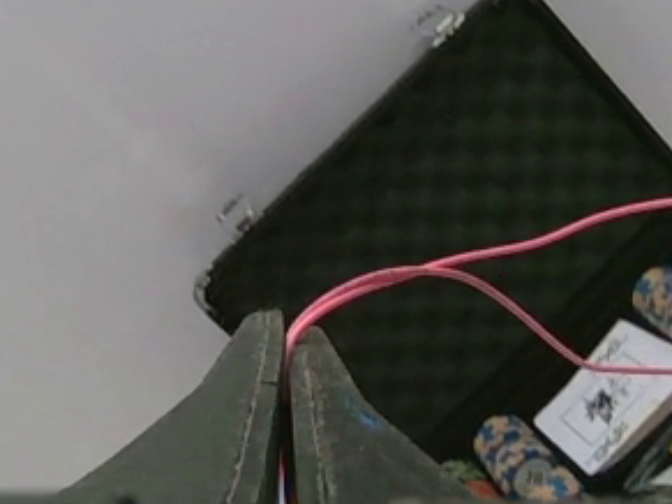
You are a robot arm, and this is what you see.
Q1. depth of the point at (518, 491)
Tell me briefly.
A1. In camera coordinates, the point at (518, 491) has a depth of 57.1 cm.

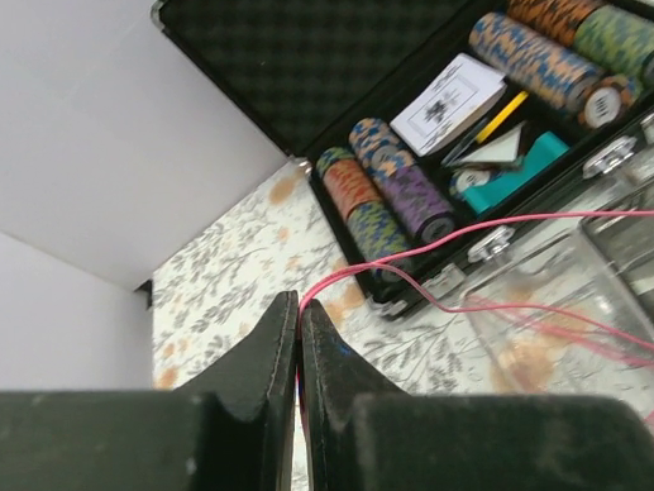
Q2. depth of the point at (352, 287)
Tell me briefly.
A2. In camera coordinates, the point at (352, 287) has a depth of 46.0 cm.

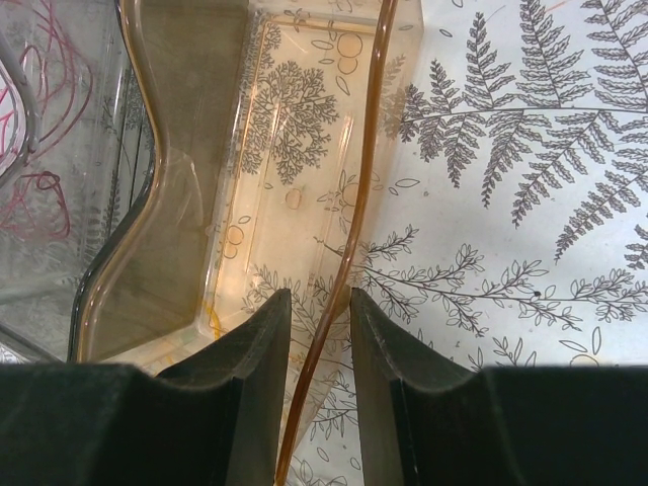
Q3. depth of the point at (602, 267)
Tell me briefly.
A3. In camera coordinates, the point at (602, 267) has a depth of 13.4 cm.

